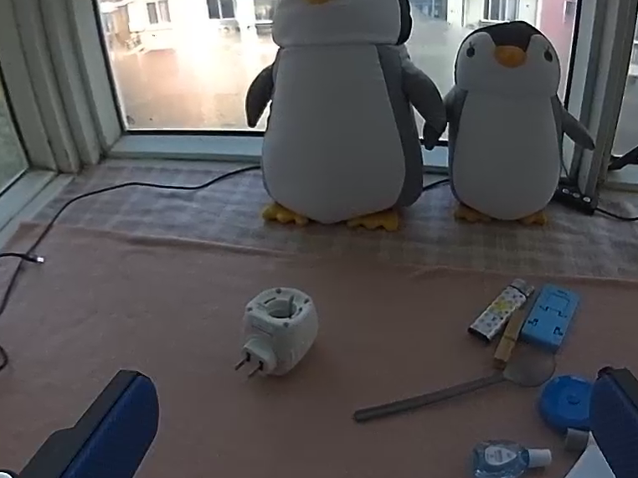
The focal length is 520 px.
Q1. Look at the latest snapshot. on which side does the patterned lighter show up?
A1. right

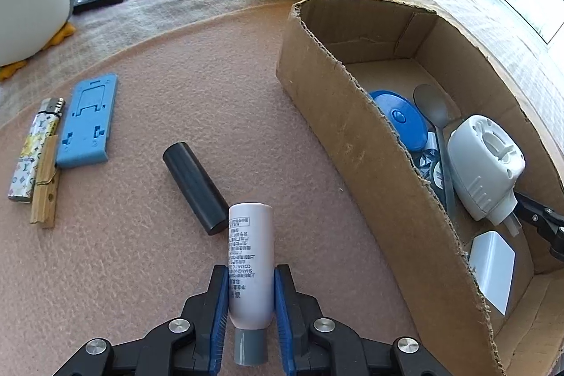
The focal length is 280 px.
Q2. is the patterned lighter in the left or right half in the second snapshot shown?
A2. left

